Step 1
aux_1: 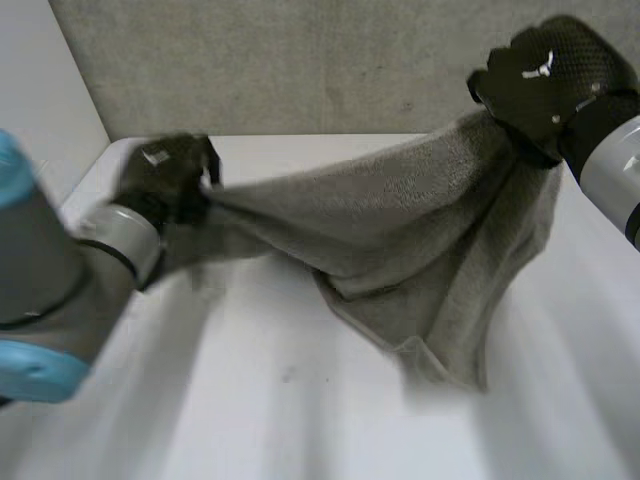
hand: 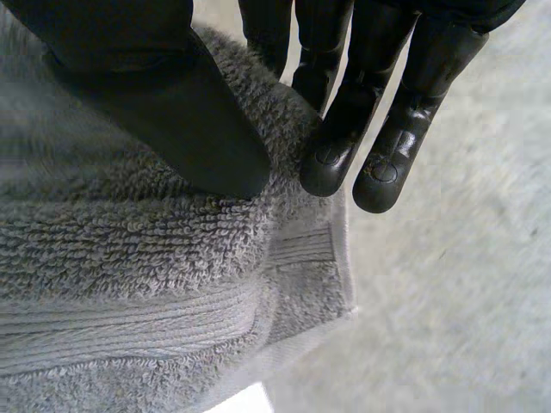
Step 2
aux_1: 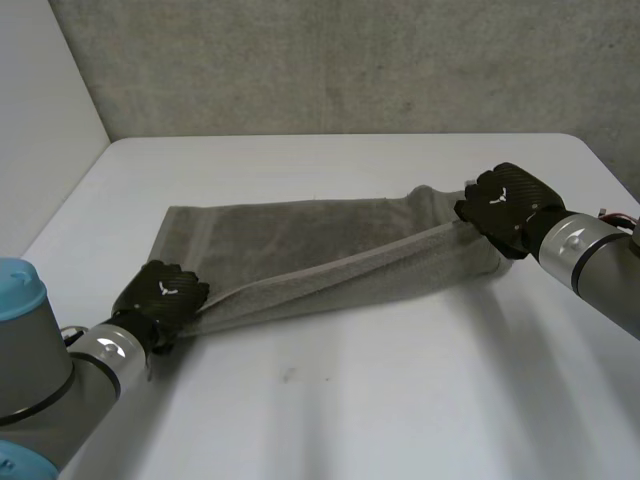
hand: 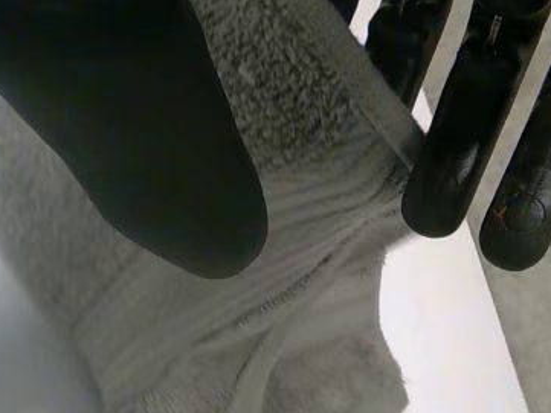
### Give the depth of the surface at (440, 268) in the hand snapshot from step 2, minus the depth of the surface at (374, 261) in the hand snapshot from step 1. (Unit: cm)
-10.8 cm

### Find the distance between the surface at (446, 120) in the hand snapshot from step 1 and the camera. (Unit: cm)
63.5 cm

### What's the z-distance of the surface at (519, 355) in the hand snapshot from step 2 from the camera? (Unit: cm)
60.3 cm

